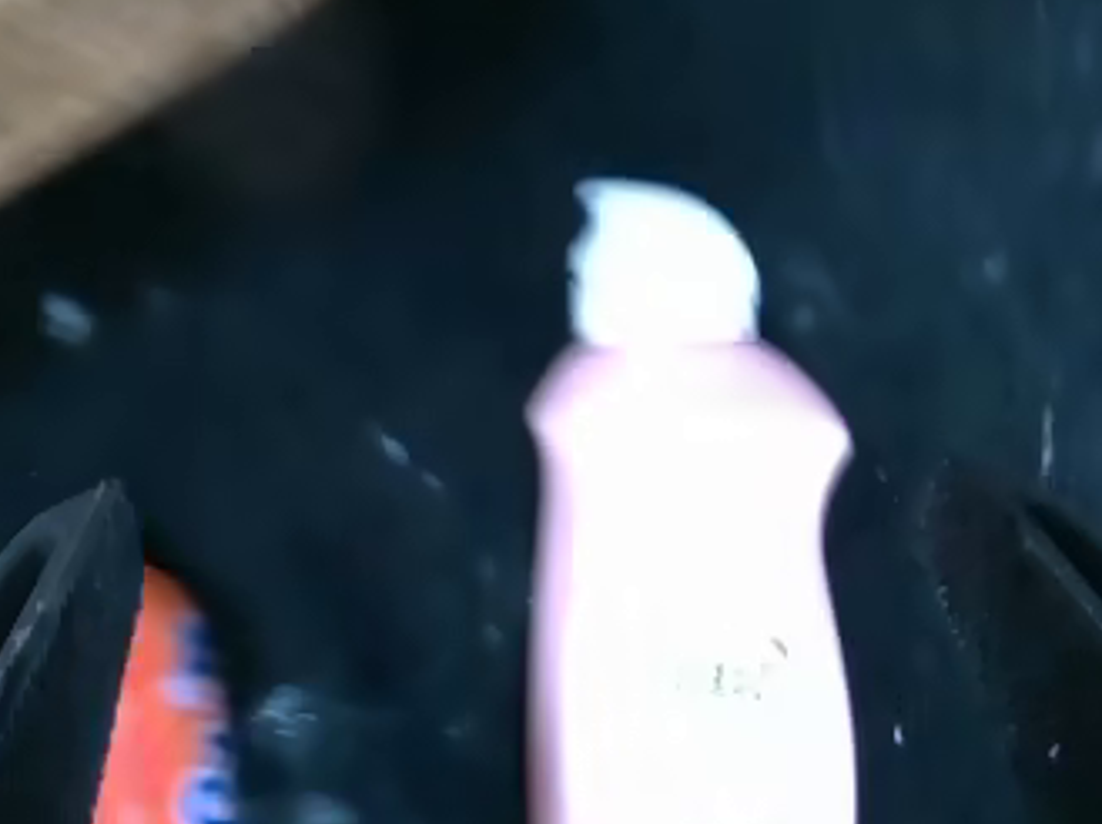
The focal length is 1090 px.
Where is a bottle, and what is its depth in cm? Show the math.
Position in the image: (691, 708)
Opposite edges: (537, 557), (822, 557)
Span in the image = 822 - 537 = 285 px
True span ≈ 4.6 cm
Depth = focal length * true span / span in the image = 1090 * 4.6 / 285 = 17.6 cm
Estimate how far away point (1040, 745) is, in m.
0.10
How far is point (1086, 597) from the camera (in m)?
0.10
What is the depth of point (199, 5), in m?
0.16
